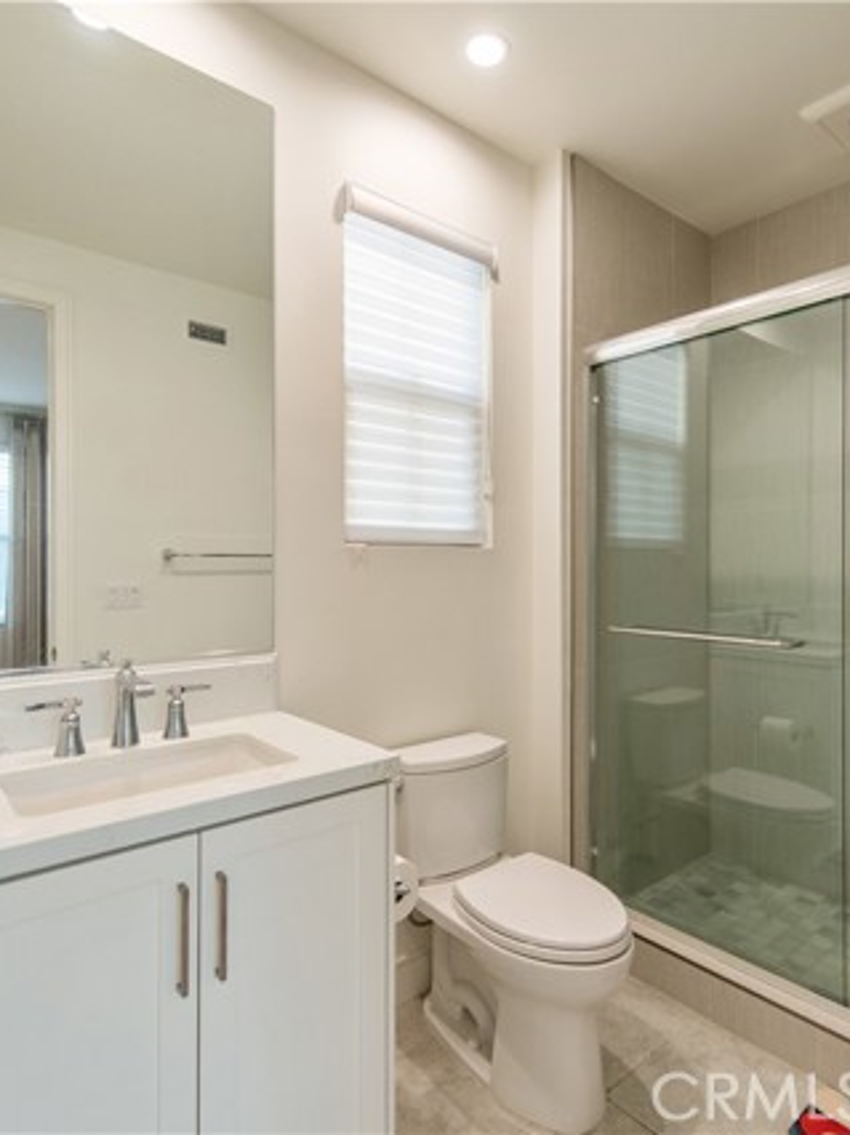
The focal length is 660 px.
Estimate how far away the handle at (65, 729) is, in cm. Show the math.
Endpoints: (25, 711), (80, 711)
Real size ≈ 10.9 cm
Apparent size = 80 − 25 = 55 px
Depth = focal length × real size ÷ apparent size = 660 × 10.9 ÷ 55 = 130.8 cm
